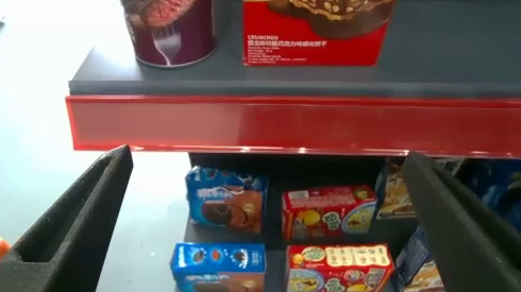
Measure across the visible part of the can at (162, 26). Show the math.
True size ~ 6.0 cm
Opposite edges: (128, 26), (213, 26)
Size in the image = 213 - 128 = 85 px
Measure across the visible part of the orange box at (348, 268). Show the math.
True size ~ 14.9 cm
Opposite edges: (287, 270), (392, 268)
Size in the image = sqrt((392 - 287)**2 + (270 - 268)**2) = 105 px
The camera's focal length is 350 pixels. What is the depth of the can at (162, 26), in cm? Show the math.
Distance from the camera = focal length * true size / size in the image = 350 * 6.0 / 85 = 24.7 cm
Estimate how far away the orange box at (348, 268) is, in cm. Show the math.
Distance from the camera = focal length * true size / size in the image = 350 * 14.9 / 105 = 49.7 cm
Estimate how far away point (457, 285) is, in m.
0.10
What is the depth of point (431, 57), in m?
0.25
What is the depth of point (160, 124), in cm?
25.1
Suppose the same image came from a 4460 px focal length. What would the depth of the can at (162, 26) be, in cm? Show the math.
Distance from the camera = focal length * true size / size in the image = 4460 * 6.0 / 85 = 314.8 cm
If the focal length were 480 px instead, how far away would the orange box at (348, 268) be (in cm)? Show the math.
Distance from the camera = focal length * true size / size in the image = 480 * 14.9 / 105 = 68.1 cm
